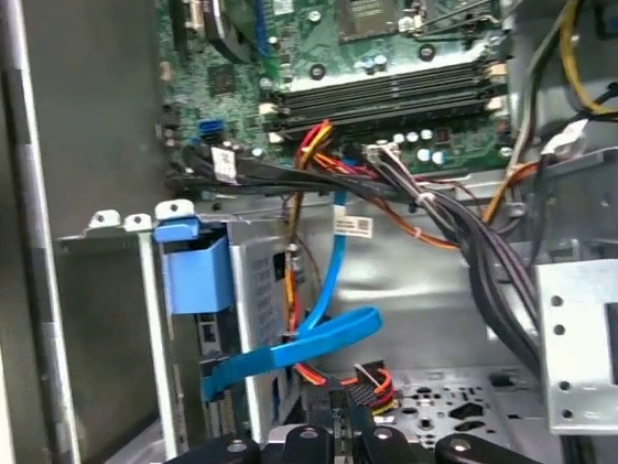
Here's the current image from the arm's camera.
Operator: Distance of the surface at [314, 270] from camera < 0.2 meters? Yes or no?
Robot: No
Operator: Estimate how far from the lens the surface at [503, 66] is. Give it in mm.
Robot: 265 millimeters
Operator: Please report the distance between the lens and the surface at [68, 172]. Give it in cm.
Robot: 21.0 centimeters
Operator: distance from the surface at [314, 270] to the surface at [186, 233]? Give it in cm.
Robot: 14.2 centimeters
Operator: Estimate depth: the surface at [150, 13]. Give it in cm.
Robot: 33.0 centimeters
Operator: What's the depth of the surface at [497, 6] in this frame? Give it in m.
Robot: 0.270 meters
